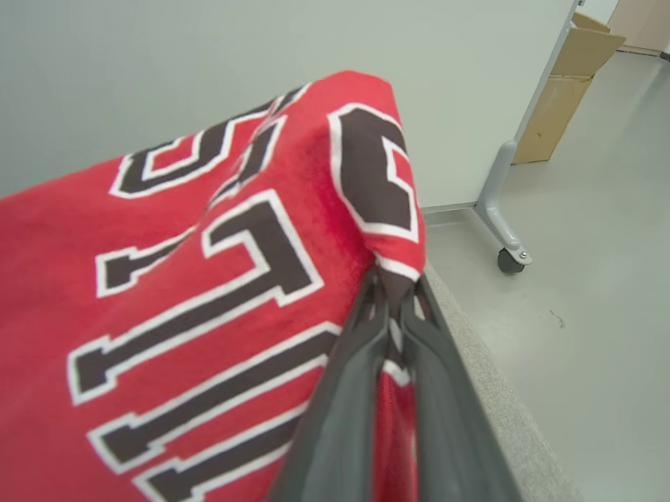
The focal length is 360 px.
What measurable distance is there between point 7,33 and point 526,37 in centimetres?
72.8

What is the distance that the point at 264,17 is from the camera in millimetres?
473

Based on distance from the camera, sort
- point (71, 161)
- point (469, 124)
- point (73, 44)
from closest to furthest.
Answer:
point (73, 44), point (71, 161), point (469, 124)

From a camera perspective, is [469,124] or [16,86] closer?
[16,86]

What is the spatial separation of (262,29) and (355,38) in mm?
133

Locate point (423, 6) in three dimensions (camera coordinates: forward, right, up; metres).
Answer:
(0.513, 0.132, 0.366)

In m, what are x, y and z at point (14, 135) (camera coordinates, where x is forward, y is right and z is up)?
(0.492, -0.409, 0.149)

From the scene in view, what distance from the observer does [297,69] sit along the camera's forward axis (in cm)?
53.0

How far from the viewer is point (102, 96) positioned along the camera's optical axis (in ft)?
1.60

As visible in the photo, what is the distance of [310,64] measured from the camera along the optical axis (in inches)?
20.88

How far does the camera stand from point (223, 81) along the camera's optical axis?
0.52 meters

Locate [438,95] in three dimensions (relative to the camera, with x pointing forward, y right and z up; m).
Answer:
(0.626, 0.187, 0.282)

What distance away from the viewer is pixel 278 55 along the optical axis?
511mm

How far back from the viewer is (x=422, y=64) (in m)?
0.58

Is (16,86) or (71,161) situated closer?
(16,86)

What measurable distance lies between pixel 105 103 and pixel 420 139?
1.652 feet

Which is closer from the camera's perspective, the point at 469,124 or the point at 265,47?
the point at 265,47

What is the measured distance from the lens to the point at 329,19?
1.623ft

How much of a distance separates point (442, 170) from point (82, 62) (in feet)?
1.98

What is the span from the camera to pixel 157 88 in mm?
499

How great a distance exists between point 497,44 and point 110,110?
0.61 meters

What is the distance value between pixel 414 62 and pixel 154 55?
1.232 ft

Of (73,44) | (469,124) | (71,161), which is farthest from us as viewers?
(469,124)
